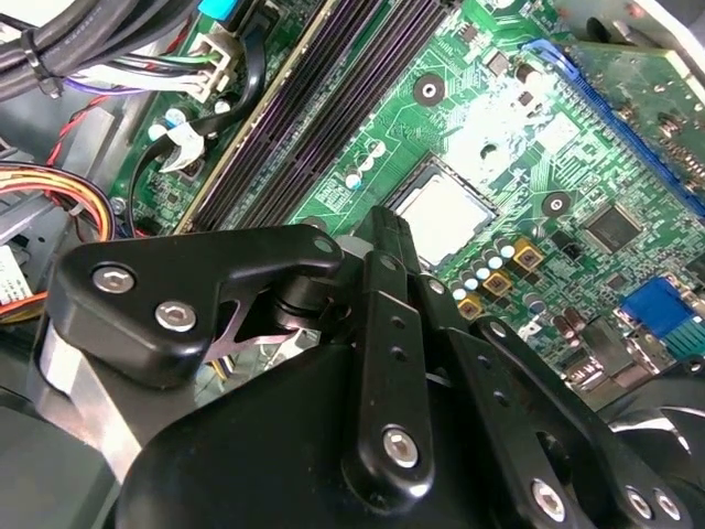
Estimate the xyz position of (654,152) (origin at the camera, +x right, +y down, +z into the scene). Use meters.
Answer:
(0.113, -0.041, 0.161)

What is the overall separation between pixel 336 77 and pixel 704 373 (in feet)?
0.569

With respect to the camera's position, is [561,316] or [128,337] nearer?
[128,337]

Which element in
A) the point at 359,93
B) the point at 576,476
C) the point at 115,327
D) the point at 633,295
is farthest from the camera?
the point at 633,295

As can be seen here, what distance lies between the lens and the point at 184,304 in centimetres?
7.4

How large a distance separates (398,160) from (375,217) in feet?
0.125

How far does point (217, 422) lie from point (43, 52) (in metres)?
0.101

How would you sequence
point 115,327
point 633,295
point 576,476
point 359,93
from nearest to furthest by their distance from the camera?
point 115,327 → point 576,476 → point 359,93 → point 633,295

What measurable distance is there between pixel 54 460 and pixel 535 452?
0.733 ft

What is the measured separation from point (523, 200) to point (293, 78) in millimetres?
108

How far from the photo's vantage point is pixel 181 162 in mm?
160

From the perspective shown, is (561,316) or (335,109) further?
(561,316)

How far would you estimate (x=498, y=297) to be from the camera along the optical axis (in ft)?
0.703

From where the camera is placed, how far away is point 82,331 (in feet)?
0.221

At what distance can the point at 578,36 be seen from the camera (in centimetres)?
13.4

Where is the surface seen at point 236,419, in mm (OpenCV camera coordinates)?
(-17, 23, 62)

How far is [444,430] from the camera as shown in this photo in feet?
0.262

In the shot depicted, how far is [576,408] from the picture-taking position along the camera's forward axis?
0.101 m

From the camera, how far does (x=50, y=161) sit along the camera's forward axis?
14.7 cm

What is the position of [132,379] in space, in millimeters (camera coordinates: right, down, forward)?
(-35, 19, 69)

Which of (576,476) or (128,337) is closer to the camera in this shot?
(128,337)

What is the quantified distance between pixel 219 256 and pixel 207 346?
0.025m

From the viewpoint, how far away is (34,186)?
0.487 feet
